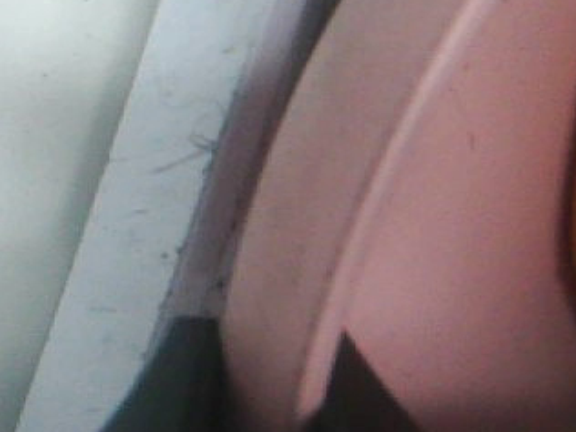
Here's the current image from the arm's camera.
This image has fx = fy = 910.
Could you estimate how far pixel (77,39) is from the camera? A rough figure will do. 171 mm
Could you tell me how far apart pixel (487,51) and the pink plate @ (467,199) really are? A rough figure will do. 19 mm
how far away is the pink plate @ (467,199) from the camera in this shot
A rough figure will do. 116 mm
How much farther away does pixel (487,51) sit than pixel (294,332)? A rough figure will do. 24 mm
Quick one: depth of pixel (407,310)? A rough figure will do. 117 mm
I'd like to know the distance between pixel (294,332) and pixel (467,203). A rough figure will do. 40 mm
